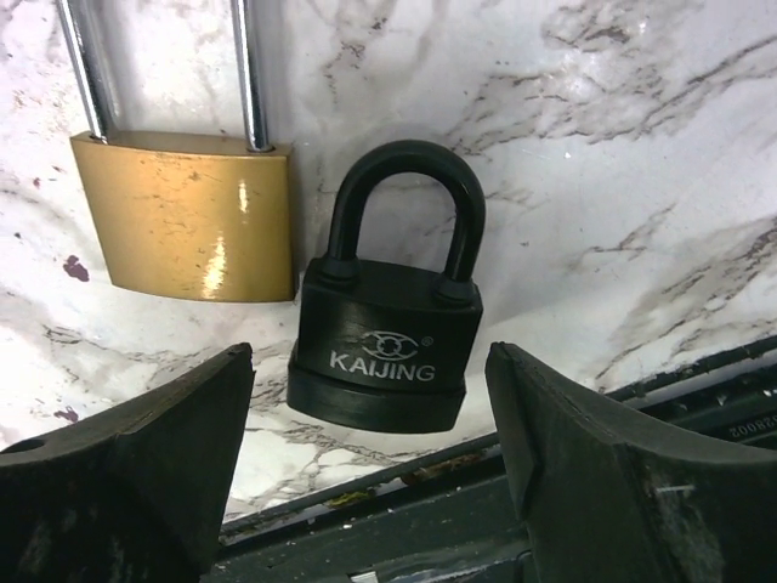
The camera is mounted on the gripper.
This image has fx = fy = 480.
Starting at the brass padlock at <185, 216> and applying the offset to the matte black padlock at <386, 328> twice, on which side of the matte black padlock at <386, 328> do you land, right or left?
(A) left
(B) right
B
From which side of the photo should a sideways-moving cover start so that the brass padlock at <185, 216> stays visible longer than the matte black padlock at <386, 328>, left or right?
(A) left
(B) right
B
